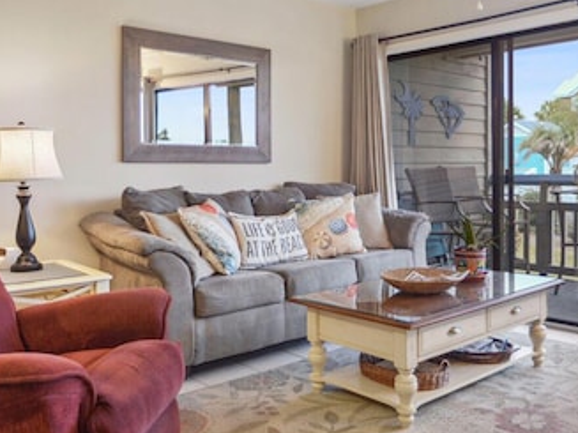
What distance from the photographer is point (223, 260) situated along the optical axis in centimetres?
334

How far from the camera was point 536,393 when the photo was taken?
2.75 meters

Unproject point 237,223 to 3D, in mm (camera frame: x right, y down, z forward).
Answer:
(-306, 37, 3659)

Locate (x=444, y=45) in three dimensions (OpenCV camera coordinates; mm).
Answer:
(1233, -1357, 4478)

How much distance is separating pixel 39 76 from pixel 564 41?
336 centimetres

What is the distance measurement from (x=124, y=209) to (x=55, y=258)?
48cm

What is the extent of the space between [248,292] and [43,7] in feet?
6.64

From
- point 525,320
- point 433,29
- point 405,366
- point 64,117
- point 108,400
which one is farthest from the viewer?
point 433,29

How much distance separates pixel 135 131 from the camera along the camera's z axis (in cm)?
385

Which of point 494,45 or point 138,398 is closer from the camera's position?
point 138,398

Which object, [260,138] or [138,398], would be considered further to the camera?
[260,138]

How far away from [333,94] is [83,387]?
389 cm

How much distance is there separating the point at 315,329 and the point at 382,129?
2.41 m

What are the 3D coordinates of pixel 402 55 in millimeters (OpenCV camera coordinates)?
(969, -1373, 4860)

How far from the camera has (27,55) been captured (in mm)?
3416

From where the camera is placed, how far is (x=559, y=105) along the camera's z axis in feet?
12.8

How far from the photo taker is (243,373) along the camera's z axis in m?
3.20

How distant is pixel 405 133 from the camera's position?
4.93m

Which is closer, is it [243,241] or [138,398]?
[138,398]

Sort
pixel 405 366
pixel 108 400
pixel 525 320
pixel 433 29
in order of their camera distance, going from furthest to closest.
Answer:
pixel 433 29
pixel 525 320
pixel 405 366
pixel 108 400

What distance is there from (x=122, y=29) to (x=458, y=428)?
9.87ft

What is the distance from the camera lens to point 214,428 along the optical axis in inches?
99.7

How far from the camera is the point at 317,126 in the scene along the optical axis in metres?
4.87
